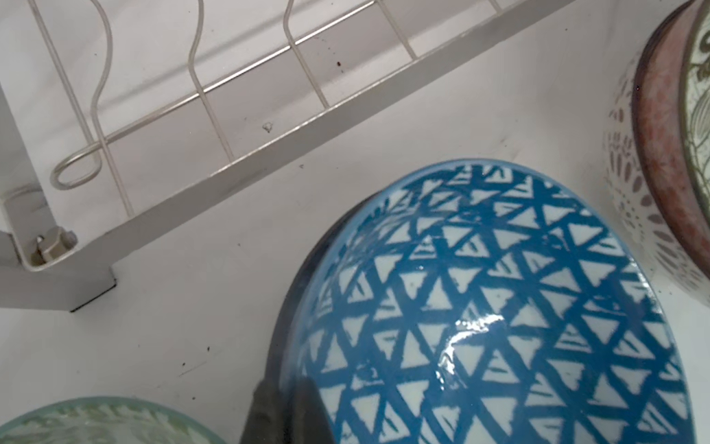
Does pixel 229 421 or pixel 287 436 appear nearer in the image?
pixel 287 436

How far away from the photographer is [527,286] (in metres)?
0.15

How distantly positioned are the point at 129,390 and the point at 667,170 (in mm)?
195

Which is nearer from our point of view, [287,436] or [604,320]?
[287,436]

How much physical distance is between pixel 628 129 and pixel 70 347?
21.4cm

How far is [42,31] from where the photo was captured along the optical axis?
0.18m

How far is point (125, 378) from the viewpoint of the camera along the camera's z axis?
0.18 metres

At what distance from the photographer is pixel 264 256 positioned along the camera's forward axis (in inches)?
7.60

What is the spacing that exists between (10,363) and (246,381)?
0.305 ft

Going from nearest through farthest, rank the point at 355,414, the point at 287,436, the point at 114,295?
the point at 287,436
the point at 355,414
the point at 114,295

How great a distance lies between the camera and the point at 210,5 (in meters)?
0.20

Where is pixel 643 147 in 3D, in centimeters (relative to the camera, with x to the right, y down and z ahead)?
(8.8, -2.3, 15.6)

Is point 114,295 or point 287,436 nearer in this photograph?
point 287,436

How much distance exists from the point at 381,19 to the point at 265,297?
127mm

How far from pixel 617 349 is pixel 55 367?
195 millimetres

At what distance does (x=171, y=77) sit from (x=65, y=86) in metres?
0.05

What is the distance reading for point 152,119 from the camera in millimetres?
187

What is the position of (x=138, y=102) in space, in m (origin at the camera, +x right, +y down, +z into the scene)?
(-0.096, -0.049, 0.188)

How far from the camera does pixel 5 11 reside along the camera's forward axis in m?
0.19

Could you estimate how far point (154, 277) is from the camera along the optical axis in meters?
0.18

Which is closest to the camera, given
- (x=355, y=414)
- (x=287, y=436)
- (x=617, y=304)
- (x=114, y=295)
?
(x=287, y=436)

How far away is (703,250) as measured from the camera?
0.15 meters

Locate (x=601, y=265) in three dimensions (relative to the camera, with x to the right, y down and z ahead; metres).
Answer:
(0.070, 0.010, 0.150)
